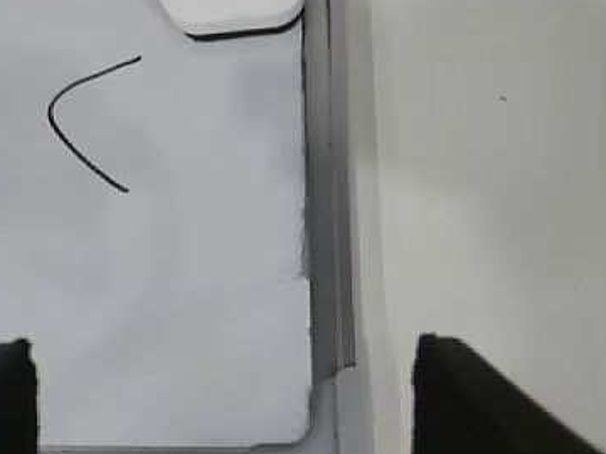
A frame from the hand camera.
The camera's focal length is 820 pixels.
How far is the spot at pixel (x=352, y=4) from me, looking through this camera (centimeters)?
36.2 centimeters from the camera.
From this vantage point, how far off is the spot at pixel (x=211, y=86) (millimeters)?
344 millimeters or so.
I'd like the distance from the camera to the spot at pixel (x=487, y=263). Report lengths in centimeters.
It's roughly 33.0 centimeters from the lens.
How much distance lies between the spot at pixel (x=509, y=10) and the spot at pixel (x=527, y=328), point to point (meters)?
Around 0.135 meters, point to point.
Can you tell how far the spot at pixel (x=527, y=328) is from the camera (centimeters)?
It's 32.2 centimeters away.
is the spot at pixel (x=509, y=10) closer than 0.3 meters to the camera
no
